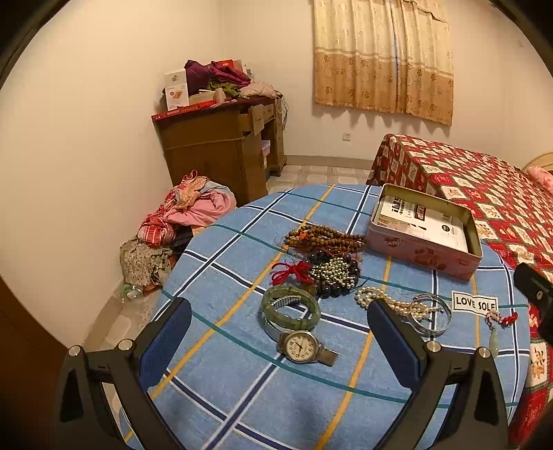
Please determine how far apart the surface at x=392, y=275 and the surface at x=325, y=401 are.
19.3 cm
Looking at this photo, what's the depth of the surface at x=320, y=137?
203.3 cm
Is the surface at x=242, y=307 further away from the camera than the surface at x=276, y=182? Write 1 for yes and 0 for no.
0
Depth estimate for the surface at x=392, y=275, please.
26.8 cm
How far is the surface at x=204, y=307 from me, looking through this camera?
24.0 cm
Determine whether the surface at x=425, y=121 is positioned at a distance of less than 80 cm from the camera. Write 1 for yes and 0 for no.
0
